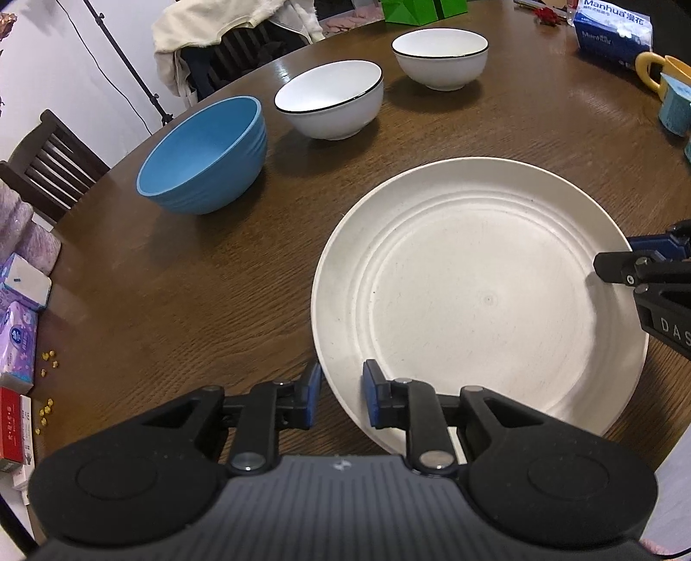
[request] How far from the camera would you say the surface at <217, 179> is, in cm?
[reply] approximately 24.9cm
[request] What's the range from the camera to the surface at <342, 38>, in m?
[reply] approximately 0.505m
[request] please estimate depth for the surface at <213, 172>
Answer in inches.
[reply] approximately 9.4in
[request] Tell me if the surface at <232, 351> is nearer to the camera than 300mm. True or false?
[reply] true
